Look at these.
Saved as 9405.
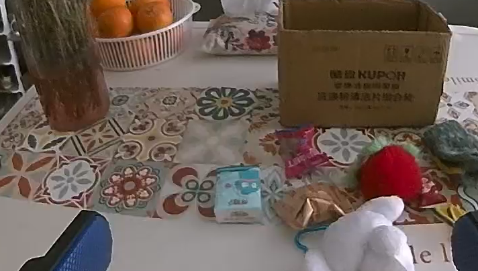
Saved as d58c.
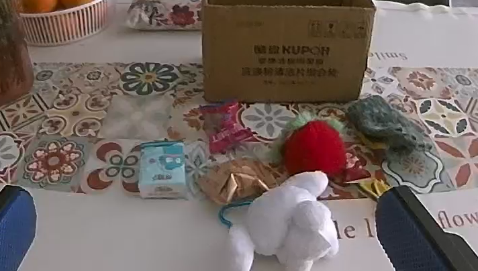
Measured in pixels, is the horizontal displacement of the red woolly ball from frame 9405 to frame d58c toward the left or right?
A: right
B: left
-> B
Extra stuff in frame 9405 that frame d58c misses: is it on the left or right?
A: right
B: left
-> B
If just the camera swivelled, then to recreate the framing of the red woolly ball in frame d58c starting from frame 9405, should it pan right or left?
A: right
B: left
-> A
